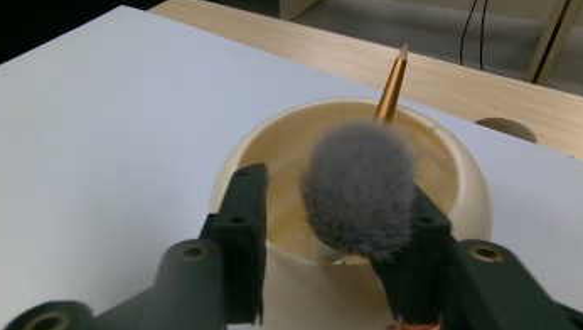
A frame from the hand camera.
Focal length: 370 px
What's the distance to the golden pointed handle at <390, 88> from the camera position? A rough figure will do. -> roughly 0.15 meters
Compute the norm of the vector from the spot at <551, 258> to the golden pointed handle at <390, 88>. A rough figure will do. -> roughly 0.14 meters
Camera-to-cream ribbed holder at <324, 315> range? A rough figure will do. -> roughly 0.11 meters
